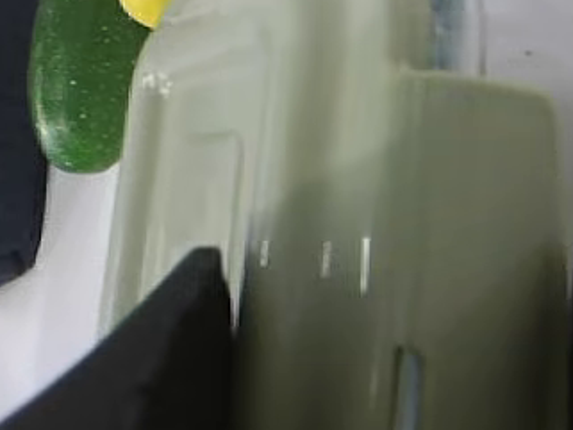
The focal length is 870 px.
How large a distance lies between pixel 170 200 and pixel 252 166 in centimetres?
3.7

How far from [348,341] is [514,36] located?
3.57 inches

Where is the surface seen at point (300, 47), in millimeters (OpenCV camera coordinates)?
(2, -21, 111)

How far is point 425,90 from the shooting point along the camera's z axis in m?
0.097

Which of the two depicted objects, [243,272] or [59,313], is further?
[59,313]

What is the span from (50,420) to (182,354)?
0.017 m

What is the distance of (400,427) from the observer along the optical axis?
9.5 cm

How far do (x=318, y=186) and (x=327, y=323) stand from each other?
1.6 cm

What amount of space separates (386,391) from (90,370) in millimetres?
30

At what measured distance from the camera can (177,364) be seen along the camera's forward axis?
3.83 inches

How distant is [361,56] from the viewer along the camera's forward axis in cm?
10.3

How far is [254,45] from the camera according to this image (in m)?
0.124

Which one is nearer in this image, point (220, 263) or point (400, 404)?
point (400, 404)

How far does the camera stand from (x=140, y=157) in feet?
0.533

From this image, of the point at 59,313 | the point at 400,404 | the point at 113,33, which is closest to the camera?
the point at 400,404

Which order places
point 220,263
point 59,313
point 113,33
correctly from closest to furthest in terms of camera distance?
1. point 220,263
2. point 113,33
3. point 59,313

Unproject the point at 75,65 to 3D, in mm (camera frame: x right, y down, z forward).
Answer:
(-77, -56, 332)

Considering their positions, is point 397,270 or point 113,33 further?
point 113,33

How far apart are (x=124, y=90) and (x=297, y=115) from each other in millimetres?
242

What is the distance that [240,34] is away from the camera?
0.424ft

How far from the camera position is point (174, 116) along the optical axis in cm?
15.3

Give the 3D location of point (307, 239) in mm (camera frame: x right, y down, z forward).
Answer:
(3, 3, 104)

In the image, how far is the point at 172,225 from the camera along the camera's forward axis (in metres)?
0.151
